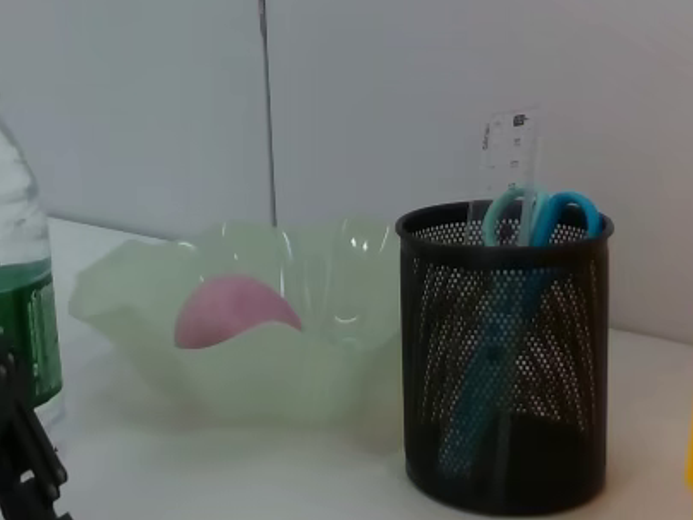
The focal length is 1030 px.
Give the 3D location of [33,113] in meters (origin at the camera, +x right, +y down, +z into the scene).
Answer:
(-0.283, -0.132, 0.919)

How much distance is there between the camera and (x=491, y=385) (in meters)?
0.39

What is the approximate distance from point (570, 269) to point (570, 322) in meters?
0.02

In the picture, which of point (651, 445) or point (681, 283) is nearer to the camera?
point (651, 445)

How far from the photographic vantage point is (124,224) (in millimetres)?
864

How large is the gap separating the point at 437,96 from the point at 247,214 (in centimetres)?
19.7

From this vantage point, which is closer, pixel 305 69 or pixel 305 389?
pixel 305 389

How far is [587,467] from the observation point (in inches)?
15.82

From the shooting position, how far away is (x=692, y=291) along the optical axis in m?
0.56

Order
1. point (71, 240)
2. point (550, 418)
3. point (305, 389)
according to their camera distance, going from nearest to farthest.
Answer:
point (550, 418) → point (305, 389) → point (71, 240)

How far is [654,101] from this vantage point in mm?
549

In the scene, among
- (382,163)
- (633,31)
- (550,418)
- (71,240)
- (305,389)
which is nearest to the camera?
(550,418)

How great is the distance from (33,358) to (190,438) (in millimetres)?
81

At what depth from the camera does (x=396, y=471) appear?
1.419 ft

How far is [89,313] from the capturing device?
484 mm

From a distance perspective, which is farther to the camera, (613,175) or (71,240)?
(71,240)

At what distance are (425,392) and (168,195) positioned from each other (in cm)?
46.2

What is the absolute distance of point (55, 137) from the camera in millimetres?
904

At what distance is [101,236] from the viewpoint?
0.85 meters

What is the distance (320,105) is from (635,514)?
376mm

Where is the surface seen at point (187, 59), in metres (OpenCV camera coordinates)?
(-0.119, -0.151, 0.767)

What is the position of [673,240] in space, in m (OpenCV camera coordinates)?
(0.172, -0.011, 0.561)

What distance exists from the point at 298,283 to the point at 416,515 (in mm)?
229
